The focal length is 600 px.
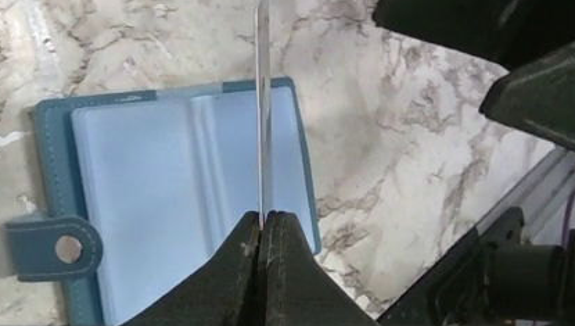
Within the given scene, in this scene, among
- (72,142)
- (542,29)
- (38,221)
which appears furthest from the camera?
(542,29)

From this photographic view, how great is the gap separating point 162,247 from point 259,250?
0.158 metres

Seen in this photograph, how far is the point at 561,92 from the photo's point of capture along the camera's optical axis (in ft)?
0.604

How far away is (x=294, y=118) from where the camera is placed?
0.335 metres

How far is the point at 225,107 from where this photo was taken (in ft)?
0.966

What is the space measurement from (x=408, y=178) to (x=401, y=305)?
0.301 ft

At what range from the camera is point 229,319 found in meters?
0.082

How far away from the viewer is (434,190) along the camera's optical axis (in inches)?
18.58

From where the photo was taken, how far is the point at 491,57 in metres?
0.274

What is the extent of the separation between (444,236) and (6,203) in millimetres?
347

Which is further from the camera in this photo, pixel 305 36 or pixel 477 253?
pixel 477 253

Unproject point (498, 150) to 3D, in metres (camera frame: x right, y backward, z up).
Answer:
(0.203, -0.577, 0.012)

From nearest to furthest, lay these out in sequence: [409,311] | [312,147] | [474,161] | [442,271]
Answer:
1. [312,147]
2. [409,311]
3. [442,271]
4. [474,161]

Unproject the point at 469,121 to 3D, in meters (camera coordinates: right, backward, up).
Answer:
(0.161, -0.530, 0.037)

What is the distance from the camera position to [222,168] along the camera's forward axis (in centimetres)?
29.0

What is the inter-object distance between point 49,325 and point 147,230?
0.052 m

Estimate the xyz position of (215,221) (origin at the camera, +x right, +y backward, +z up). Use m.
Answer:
(-0.034, -0.288, -0.028)

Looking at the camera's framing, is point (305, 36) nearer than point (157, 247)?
No

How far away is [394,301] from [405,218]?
0.196 ft

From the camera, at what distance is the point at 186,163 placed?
0.273 metres

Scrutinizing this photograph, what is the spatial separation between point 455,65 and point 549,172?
22.8 cm

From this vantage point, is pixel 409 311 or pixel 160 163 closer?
pixel 160 163

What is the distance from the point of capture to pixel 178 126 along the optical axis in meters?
0.269
